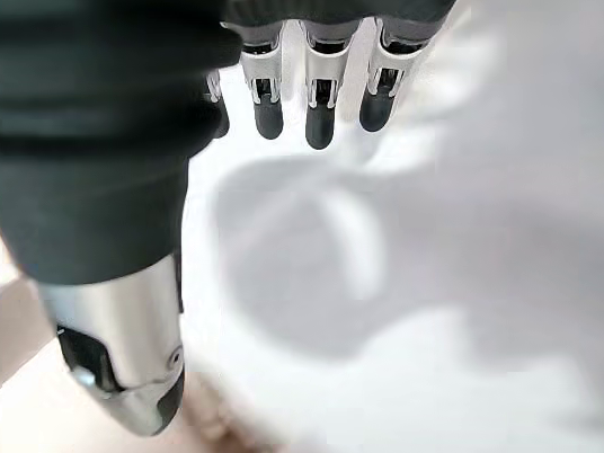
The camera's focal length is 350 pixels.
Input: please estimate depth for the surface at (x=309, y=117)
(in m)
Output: 0.172
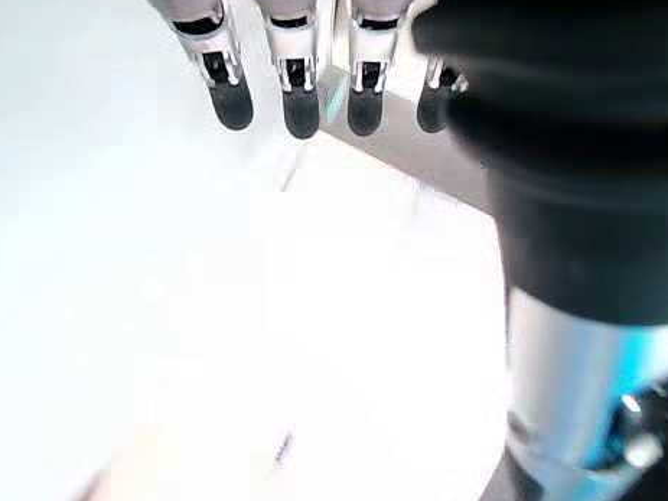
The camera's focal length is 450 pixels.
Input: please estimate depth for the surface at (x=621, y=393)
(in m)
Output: 0.075
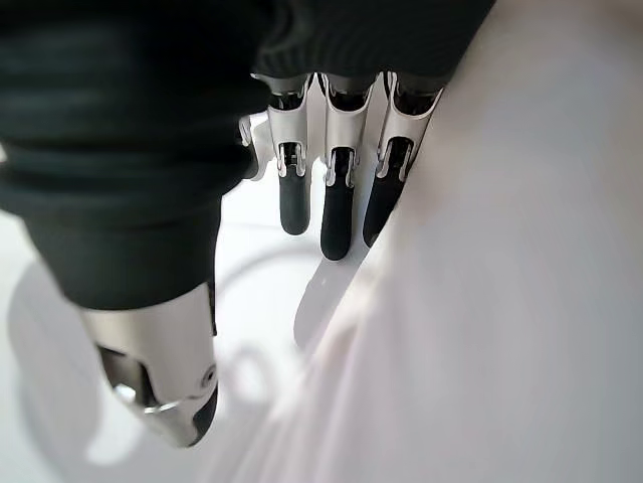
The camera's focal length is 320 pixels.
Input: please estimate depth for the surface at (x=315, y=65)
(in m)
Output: 0.066
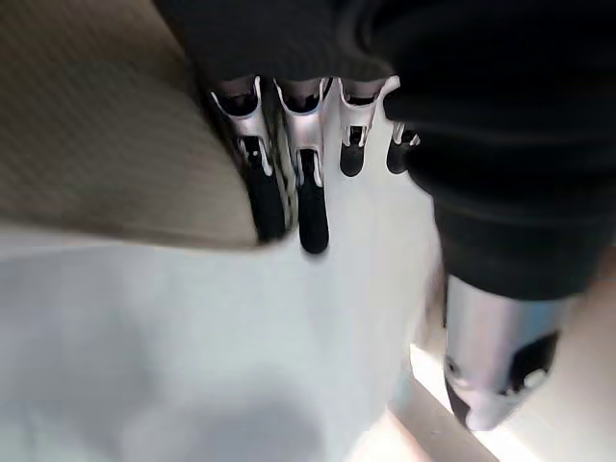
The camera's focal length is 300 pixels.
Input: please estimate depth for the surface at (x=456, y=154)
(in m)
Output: 0.058
